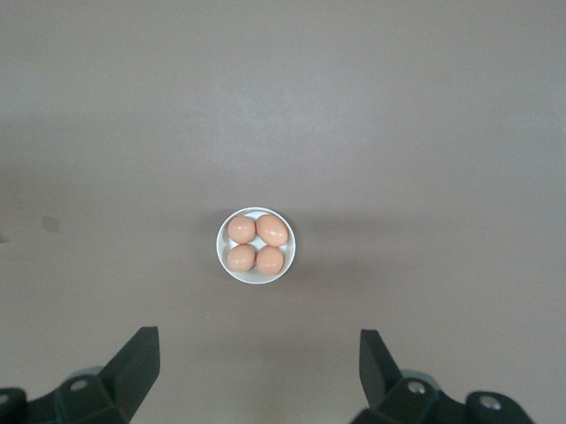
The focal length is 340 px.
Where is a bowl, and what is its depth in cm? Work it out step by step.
Position in the image: (225, 245)
Edges: (217, 245), (294, 245)
Size in the image = 294 - 217 = 77 px
Physical size ≈ 12.1 cm
Distance = focal length · physical size / size in the image = 340 · 12.1 / 77 = 53.4 cm
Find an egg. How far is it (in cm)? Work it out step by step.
Position in the image: (271, 230)
Edges: (259, 217), (285, 243)
Size in the image = √((285 - 259)² + (243 - 217)²) = 37 px
Physical size ≈ 5.5 cm
Distance = focal length · physical size / size in the image = 340 · 5.5 / 37 = 50.5 cm
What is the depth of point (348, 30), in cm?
51.6
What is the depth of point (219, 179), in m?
0.55
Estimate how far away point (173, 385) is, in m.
0.61
